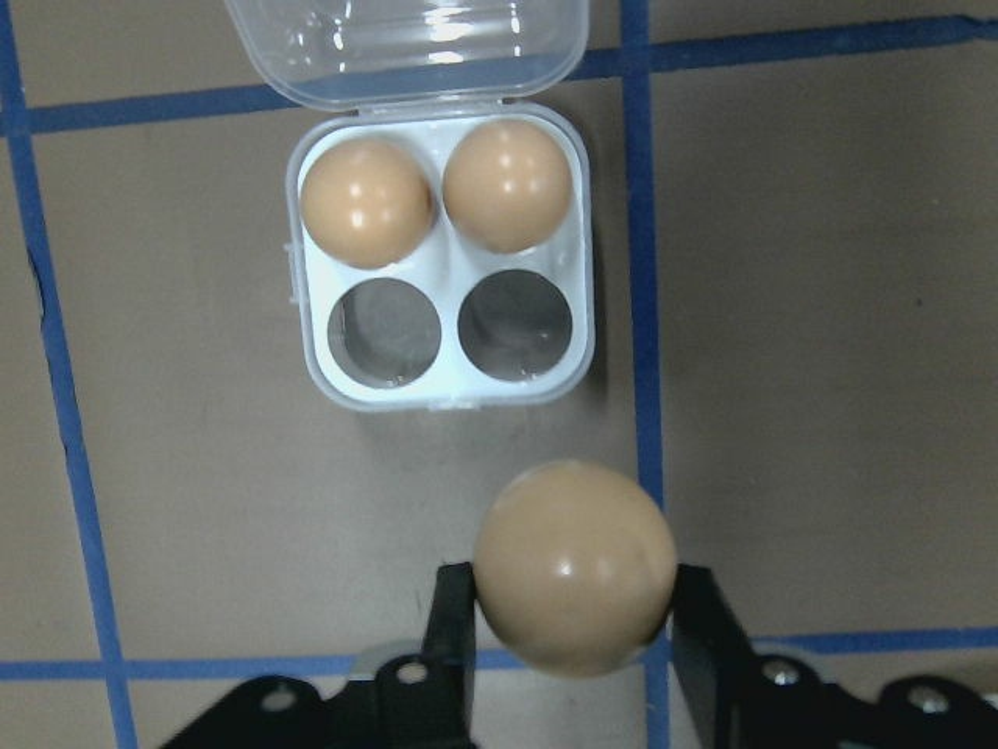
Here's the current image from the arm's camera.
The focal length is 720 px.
Does the brown egg near [573, 550] measure less than 1.7 centimetres from side to side? Answer: No
how far the lid near [340, 55] from the brown egg near [573, 550]
Round it. Answer: approx 19 centimetres
